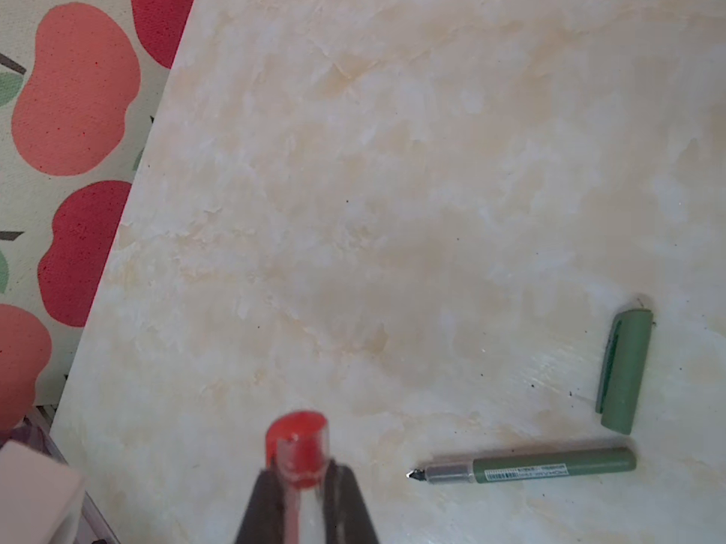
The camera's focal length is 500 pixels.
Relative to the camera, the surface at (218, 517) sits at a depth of 16.5 in.
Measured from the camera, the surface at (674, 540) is 10.6 in away.
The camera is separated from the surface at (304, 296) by 15.8 in.
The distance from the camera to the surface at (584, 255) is 11.8 in.
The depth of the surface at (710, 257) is 10.6 in.
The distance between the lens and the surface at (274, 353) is 16.2 in.
